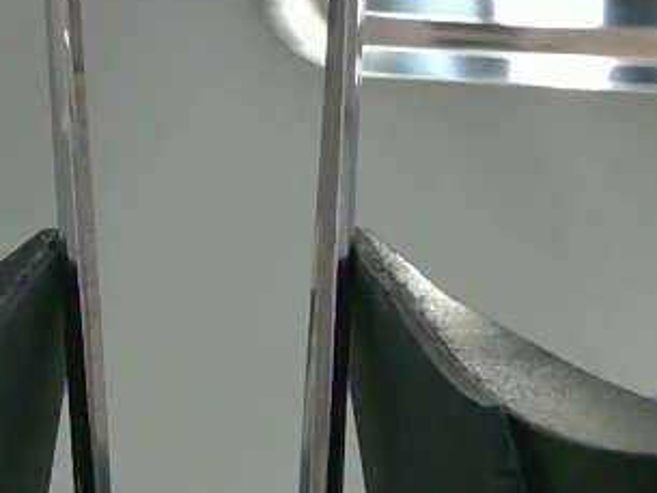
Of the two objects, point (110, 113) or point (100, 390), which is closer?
point (110, 113)

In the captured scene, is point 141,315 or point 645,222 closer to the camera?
point 141,315

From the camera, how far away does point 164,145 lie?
296 millimetres

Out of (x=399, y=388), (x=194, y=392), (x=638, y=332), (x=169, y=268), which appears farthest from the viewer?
(x=638, y=332)

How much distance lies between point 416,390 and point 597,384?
0.77 inches

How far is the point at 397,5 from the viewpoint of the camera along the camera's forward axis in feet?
0.948

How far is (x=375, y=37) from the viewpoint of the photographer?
0.290 m

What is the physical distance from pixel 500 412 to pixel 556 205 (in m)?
0.267

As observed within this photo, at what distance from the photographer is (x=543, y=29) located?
11.85 inches

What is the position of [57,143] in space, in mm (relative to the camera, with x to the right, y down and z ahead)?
(-97, -36, 288)

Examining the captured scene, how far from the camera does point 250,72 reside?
0.291 m

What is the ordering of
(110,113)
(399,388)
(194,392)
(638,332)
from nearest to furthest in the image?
(399,388)
(110,113)
(194,392)
(638,332)

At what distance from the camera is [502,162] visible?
1.060 feet

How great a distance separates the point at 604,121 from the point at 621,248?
0.053 metres

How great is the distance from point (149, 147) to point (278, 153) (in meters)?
0.047

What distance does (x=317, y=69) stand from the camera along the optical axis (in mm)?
295

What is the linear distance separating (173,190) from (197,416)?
0.097 m

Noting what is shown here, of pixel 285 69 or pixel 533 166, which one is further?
pixel 533 166

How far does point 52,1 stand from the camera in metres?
0.268

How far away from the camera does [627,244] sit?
0.347 metres

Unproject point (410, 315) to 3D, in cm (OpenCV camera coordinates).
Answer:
(1.0, 0.8, 10.8)

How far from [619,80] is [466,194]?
2.62 inches

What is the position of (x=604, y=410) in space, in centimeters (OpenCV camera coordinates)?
(2.3, 1.4, 7.9)
